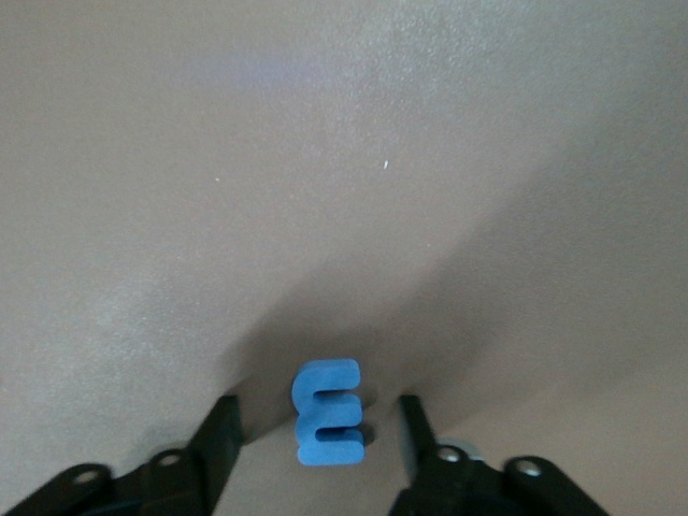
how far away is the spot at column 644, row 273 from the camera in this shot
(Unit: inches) 5.6
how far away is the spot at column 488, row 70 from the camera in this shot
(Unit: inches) 5.3
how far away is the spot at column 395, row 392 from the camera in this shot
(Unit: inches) 5.9
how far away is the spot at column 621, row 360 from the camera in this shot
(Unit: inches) 5.8
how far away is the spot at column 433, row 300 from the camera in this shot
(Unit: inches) 5.7
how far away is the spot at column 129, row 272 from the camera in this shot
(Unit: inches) 5.7
